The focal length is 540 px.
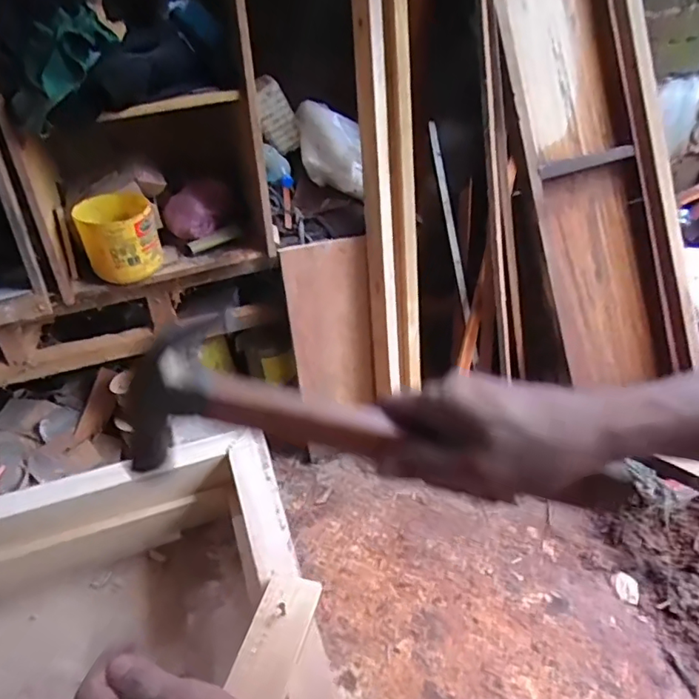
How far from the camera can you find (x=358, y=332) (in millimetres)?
1618

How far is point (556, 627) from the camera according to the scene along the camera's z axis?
1.33m

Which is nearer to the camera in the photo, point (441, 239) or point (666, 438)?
point (666, 438)

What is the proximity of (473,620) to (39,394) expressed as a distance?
1501mm

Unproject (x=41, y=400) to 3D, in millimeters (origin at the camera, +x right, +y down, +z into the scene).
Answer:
(-1025, 171, 1806)

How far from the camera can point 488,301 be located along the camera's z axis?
1.78 meters

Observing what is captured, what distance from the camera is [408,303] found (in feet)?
5.41

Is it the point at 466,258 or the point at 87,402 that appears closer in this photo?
the point at 87,402

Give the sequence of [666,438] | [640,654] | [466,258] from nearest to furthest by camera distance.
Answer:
1. [666,438]
2. [640,654]
3. [466,258]

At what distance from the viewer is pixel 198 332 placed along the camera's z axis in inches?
62.71

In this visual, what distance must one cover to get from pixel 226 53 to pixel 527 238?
3.181 feet

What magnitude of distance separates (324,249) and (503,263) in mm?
552

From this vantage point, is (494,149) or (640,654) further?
(494,149)

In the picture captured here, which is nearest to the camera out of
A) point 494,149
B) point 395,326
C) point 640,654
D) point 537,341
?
point 640,654

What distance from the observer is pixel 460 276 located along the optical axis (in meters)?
1.96

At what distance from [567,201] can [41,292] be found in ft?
4.61

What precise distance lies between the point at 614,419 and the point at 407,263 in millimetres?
1338

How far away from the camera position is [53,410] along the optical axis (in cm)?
177.9

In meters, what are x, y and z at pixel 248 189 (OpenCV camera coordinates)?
(-0.260, -0.413, 1.400)

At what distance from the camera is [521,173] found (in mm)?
1586

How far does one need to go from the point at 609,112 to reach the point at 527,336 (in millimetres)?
705

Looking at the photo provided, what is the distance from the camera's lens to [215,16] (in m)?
1.19

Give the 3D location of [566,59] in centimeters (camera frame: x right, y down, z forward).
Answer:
(60.9, -81.5, 152.9)
